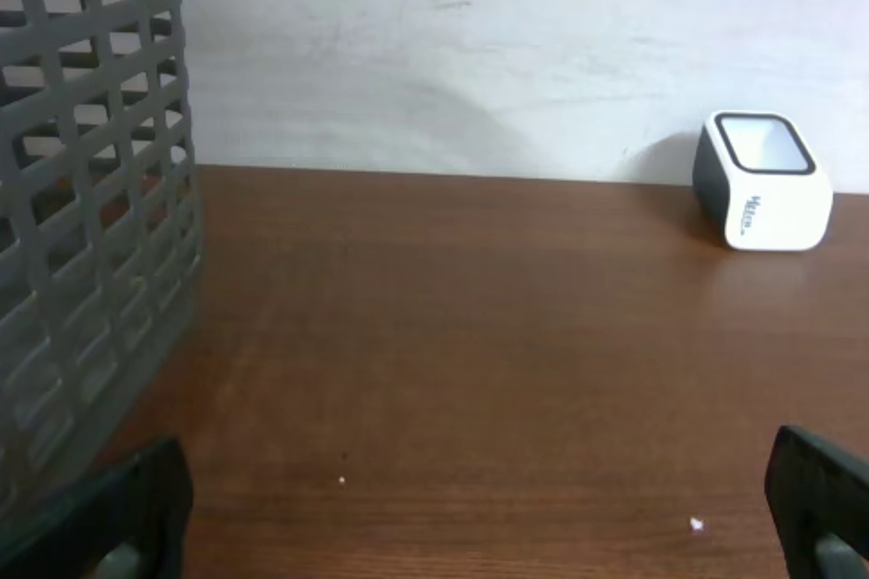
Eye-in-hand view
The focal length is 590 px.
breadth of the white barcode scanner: 12 centimetres
